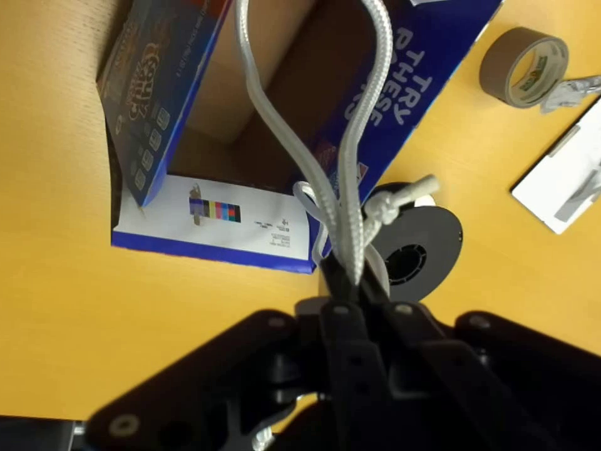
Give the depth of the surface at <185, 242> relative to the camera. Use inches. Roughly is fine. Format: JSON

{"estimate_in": 12}

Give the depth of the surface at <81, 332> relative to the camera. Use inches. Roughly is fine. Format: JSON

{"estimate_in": 24}

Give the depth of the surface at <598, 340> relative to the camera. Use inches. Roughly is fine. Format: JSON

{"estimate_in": 50}

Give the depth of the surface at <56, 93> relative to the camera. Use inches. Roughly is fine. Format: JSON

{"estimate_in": 17}

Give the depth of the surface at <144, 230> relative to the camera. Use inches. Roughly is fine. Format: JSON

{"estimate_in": 12}

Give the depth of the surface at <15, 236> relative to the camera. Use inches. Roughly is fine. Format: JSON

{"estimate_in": 20}

